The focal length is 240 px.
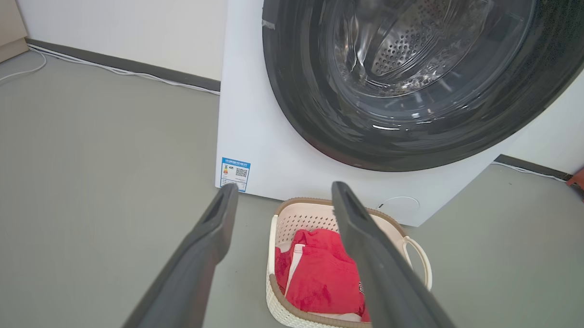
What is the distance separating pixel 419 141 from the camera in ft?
1.717

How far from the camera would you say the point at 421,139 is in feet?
1.715

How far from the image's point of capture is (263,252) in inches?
24.04

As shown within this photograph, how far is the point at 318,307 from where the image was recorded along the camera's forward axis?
0.461 m

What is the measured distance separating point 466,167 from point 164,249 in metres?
0.764

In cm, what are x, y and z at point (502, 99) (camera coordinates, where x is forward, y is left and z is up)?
(44.8, -40.4, 12.4)

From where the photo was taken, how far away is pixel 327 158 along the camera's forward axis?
59.9cm

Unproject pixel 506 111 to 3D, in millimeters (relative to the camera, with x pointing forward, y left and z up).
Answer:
(443, -409, 101)

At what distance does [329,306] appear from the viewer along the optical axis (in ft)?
1.524

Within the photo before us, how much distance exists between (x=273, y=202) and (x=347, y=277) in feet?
1.039

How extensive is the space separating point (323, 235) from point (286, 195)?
0.172m

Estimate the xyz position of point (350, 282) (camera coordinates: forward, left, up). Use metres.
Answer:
(0.490, -0.123, -0.250)

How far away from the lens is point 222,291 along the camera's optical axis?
1.690ft

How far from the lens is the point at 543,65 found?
38.7 centimetres

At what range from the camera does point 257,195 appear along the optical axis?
69.4 centimetres
